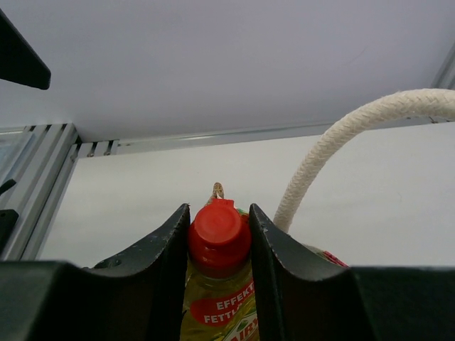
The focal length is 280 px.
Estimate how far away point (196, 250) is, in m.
0.117
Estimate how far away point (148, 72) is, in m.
0.478
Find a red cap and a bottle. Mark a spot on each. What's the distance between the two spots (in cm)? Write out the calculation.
Red cap: pixel (218, 234), depth: about 11.2 cm
Bottle: pixel (220, 301), depth: about 13.0 cm
Offset across the image: about 3.6 cm
Depth offset = 13.0 - 11.2 = 1.8 cm
Total distance = sqrt(offset across the image^2 + depth offset^2) = sqrt(3.6^2 + 1.8^2) = 4.0 cm
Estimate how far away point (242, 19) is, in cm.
43.4
